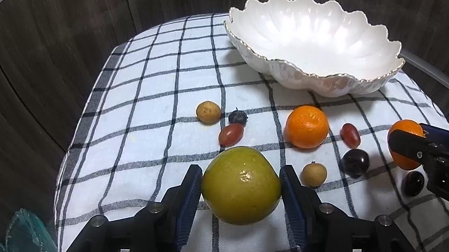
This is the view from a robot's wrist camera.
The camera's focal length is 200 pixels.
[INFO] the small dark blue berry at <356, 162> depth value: 6.6 in
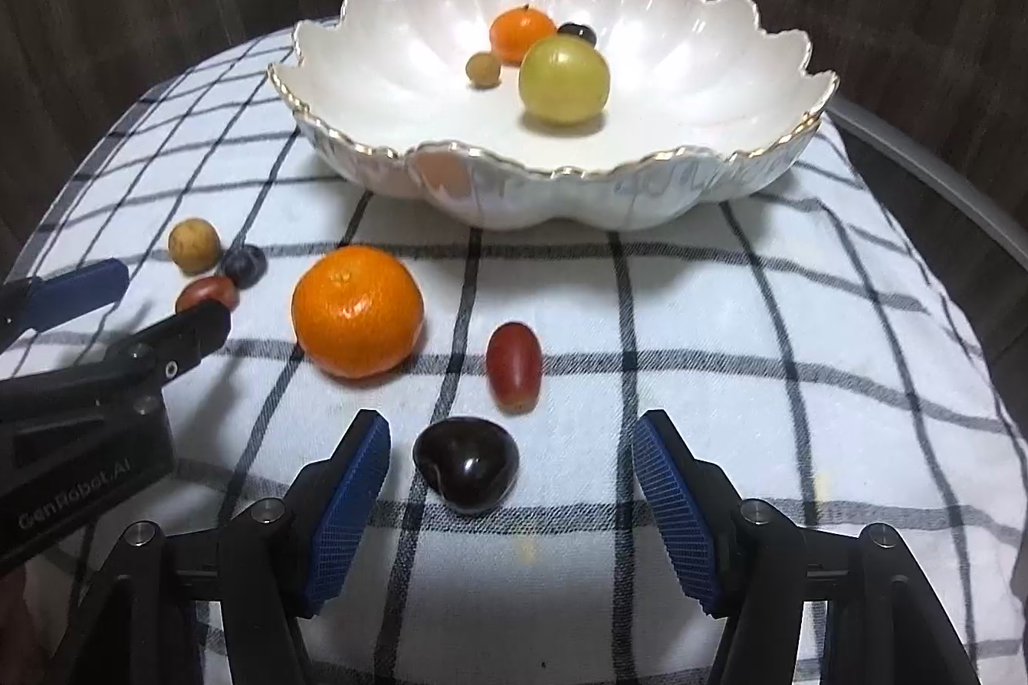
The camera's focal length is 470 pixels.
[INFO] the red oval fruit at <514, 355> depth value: 5.7 in
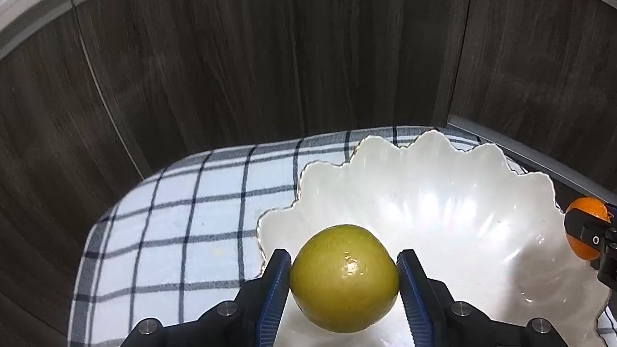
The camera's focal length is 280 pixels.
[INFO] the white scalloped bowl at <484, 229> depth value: 9.8 in
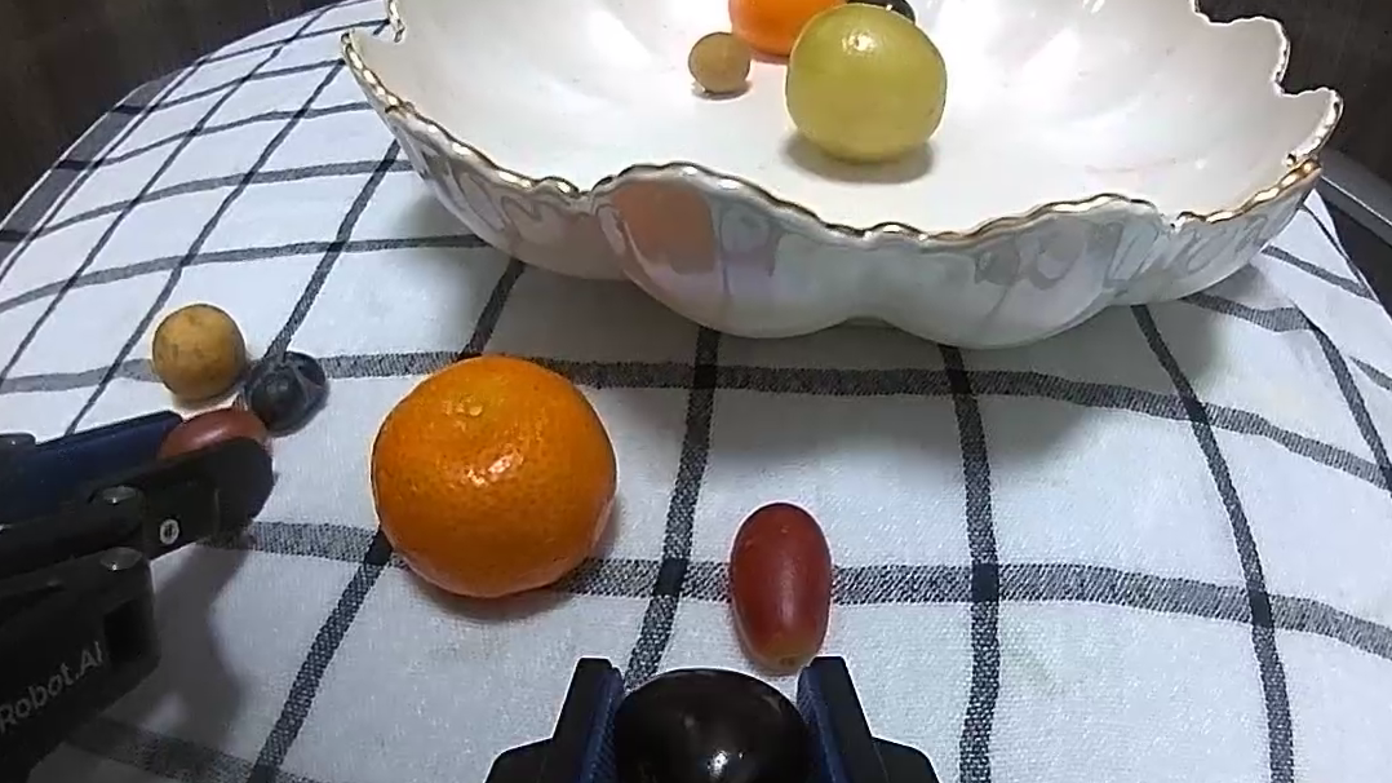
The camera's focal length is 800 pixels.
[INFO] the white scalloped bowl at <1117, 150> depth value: 8.9 in
